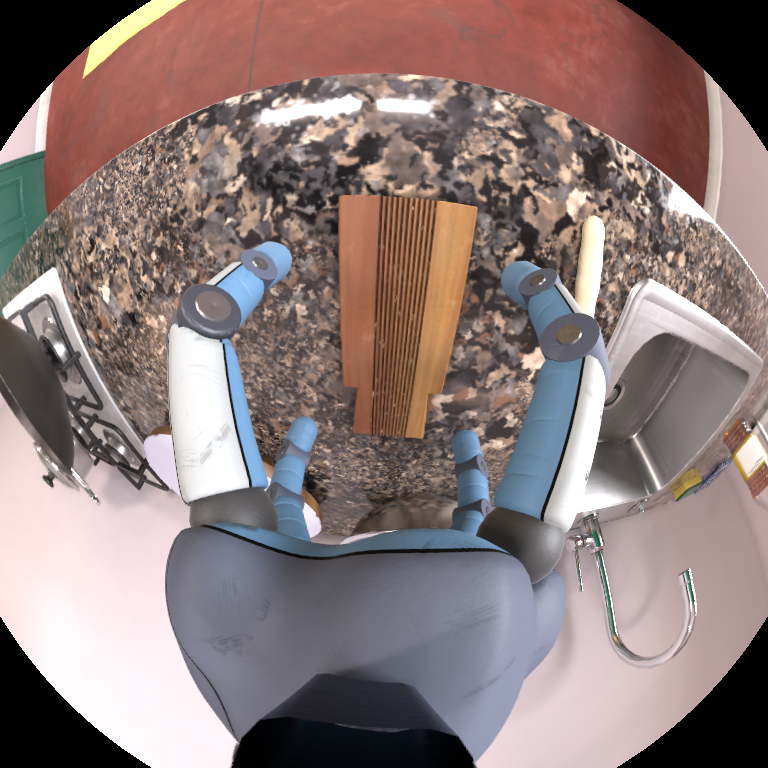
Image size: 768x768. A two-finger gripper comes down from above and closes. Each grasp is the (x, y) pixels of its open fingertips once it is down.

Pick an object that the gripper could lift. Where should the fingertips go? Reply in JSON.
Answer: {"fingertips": [[332, 334], [459, 344]]}

